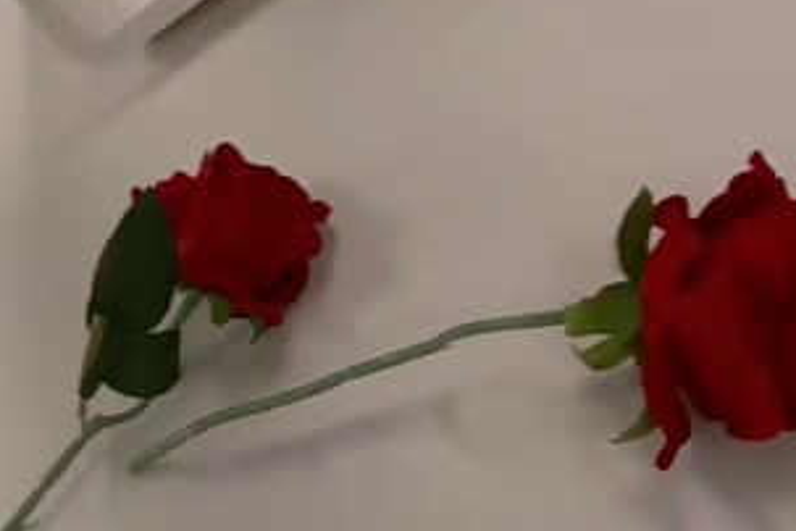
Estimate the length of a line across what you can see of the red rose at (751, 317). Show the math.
Physical size ≈ 7.1 cm
Edges: (728, 188), (773, 436)
Apparent size = sqrt((773 - 728)^2 + (436 - 188)^2) = 252 px
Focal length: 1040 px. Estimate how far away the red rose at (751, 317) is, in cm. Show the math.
Distance = focal length * physical size / apparent size = 1040 * 7.1 / 252 = 29.3 cm
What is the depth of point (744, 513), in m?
0.308
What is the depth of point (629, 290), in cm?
31.9
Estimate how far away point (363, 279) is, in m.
0.450
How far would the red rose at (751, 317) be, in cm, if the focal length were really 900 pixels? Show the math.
Distance = focal length * physical size / apparent size = 900 * 7.1 / 252 = 25.4 cm
